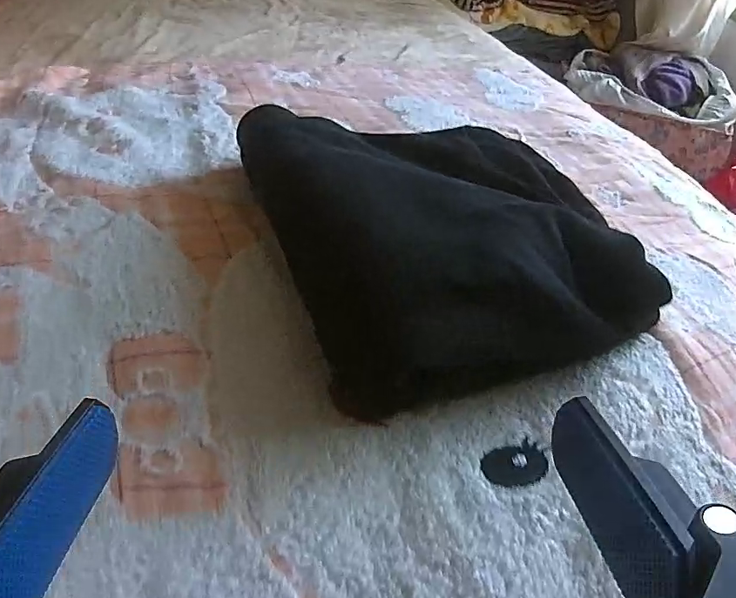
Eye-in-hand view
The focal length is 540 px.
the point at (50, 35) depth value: 68.0 cm
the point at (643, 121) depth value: 129.1 cm
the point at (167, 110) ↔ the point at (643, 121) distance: 130.3 cm
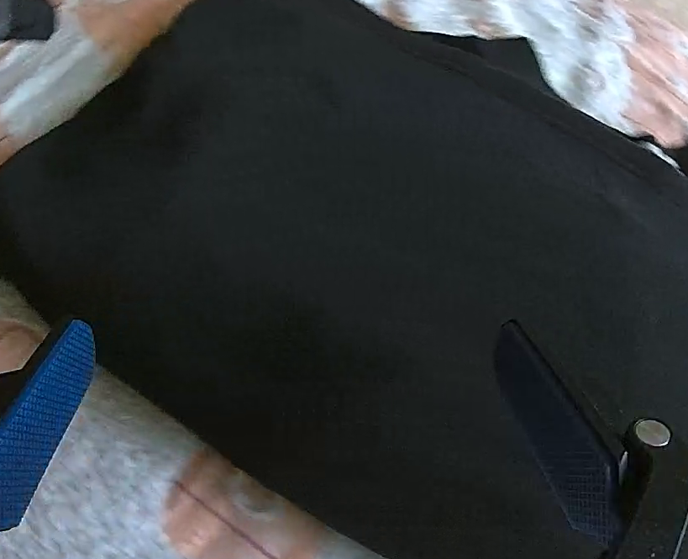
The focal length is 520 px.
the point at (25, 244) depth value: 14.6 cm
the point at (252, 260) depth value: 15.1 cm
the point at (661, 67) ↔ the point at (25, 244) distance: 43.5 cm
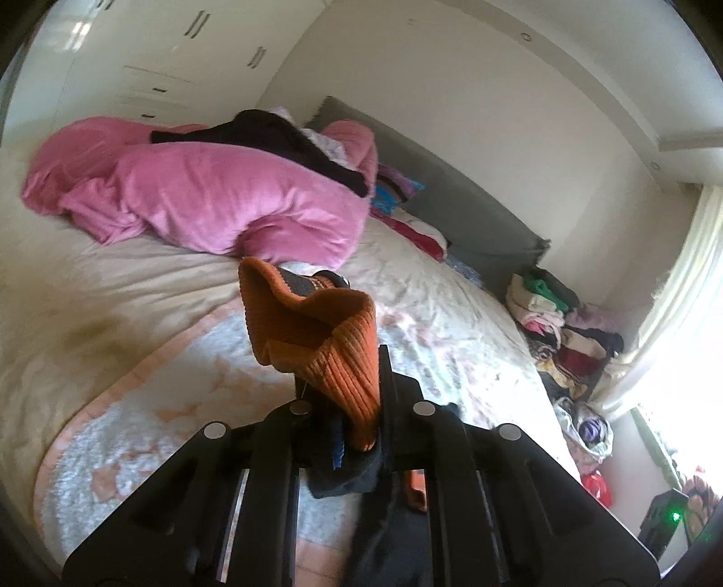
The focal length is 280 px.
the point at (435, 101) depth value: 185.1 cm
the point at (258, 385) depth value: 29.4 cm
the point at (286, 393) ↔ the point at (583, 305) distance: 219.4 cm
